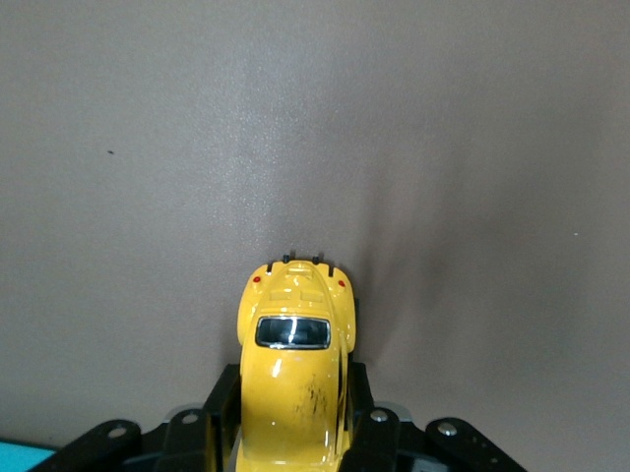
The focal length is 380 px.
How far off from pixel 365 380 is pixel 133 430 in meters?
0.080

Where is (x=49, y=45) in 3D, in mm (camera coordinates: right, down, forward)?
(-111, -80, 156)

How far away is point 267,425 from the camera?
130 mm

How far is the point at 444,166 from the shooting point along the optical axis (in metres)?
0.156

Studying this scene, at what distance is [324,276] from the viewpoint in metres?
0.154

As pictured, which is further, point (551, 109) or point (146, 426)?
point (146, 426)

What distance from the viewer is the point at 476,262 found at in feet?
0.529

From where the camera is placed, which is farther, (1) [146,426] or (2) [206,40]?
(1) [146,426]

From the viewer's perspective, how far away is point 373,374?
171mm

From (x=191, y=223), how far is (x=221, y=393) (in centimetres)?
7.1

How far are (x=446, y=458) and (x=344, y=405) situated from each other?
4.8 cm

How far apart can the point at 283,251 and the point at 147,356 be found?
8.1 centimetres

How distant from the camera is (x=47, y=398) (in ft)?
0.589

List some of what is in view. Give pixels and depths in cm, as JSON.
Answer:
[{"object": "yellow beetle car", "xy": [292, 369], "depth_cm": 13.1}]

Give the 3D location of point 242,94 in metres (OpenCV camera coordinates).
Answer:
(-0.031, -0.059, 0.155)

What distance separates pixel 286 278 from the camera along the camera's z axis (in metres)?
0.148

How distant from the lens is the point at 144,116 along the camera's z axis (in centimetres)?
15.9
